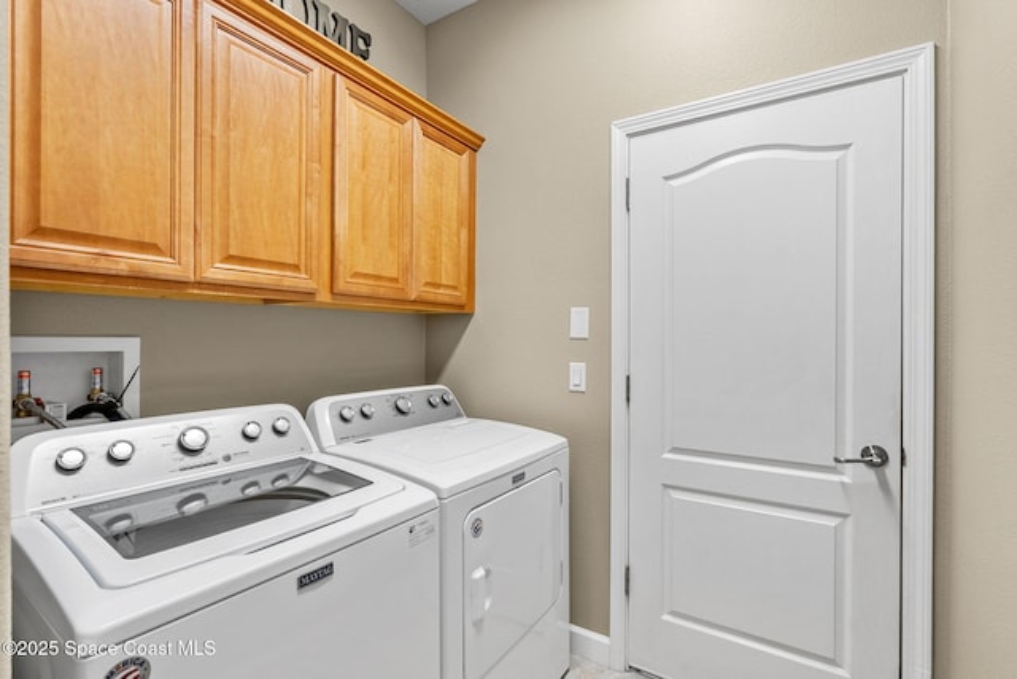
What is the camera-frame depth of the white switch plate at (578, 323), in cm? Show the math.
Opposite edges: (579, 306), (579, 339)
Physical size across the line of sight ≈ 13.6 cm
Apparent size = 339 - 306 = 33 px
Focal length ≈ 500 px
Distance = focal length * physical size / apparent size = 500 * 13.6 / 33 = 206.1 cm
